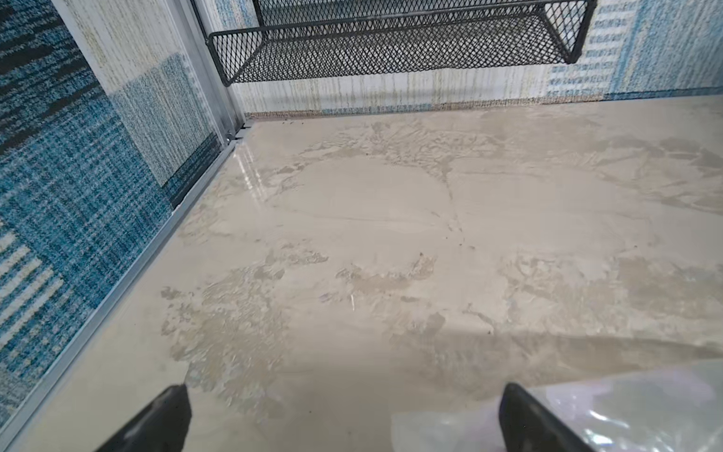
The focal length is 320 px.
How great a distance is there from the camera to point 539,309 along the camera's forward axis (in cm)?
20.3

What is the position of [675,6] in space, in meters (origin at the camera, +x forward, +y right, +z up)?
(0.333, 0.315, 0.207)

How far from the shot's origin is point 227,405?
0.592 feet

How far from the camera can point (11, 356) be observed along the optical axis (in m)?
0.239

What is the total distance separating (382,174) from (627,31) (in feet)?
1.001

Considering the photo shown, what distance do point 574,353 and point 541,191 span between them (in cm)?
13.6

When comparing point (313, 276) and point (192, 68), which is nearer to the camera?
point (313, 276)

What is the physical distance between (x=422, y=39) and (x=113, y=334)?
348mm

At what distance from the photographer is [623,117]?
336 mm

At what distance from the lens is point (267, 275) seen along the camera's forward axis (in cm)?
24.2

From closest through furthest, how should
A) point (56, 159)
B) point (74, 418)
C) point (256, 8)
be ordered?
point (74, 418), point (56, 159), point (256, 8)

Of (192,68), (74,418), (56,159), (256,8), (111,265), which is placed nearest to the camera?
(74,418)

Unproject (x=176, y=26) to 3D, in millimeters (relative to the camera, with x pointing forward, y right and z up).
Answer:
(370, -228, 230)

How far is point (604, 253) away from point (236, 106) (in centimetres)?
45.0

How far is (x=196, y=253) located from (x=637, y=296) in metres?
0.317

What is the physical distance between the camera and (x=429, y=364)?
0.186 metres

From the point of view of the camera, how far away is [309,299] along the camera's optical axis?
0.224 meters

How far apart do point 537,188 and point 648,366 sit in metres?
0.142

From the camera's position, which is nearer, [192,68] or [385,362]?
[385,362]

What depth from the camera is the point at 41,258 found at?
257 millimetres

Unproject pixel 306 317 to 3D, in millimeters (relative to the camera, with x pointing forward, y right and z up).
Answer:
(214, -38, -58)

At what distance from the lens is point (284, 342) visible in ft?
0.669

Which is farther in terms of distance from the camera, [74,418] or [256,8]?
[256,8]
